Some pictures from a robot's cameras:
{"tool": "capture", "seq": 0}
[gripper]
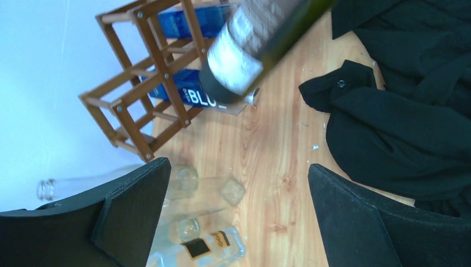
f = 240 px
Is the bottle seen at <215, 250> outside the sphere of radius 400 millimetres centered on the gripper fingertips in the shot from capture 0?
no
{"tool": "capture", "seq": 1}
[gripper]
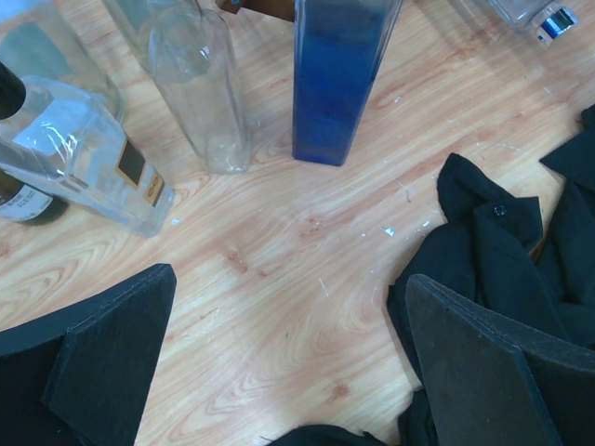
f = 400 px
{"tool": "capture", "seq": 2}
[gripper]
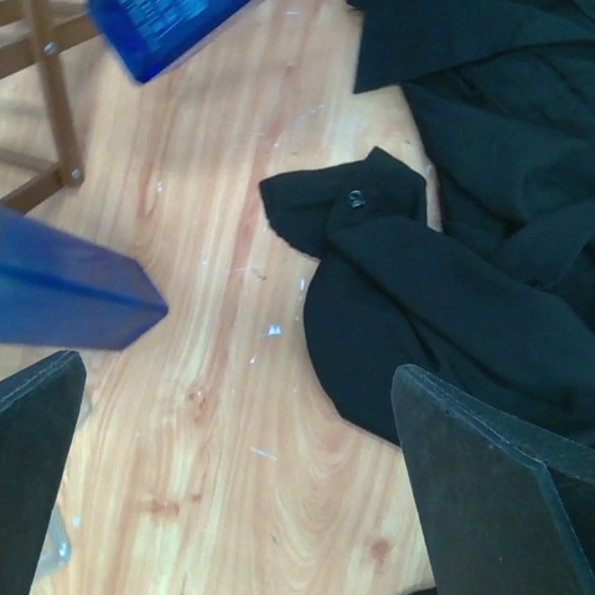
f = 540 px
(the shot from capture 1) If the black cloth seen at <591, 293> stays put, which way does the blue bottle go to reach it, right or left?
right
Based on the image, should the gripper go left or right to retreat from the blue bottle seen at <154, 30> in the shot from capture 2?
right
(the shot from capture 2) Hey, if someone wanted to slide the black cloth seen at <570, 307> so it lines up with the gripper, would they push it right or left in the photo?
left
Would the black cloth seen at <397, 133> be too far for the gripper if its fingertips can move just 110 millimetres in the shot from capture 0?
yes
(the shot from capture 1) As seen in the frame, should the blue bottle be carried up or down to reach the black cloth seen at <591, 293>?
down
